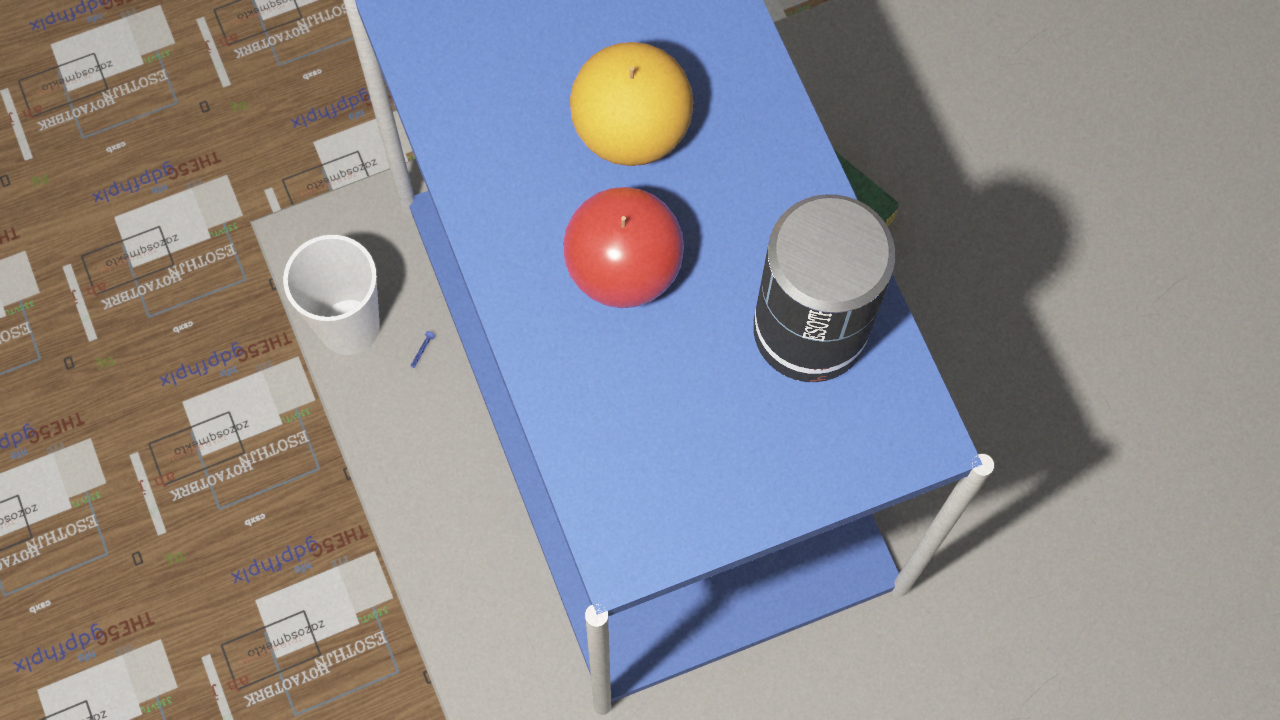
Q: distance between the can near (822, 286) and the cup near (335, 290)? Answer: 0.56 m
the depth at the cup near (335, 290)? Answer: 1.40 m
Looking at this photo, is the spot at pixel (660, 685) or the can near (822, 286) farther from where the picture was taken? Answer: The spot at pixel (660, 685)
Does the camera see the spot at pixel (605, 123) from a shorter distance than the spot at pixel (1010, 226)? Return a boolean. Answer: True
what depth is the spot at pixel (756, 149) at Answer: 1.11 m
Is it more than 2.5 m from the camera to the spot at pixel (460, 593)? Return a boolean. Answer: False
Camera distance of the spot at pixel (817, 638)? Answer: 1.34 m
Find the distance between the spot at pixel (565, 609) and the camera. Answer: 1.34 m
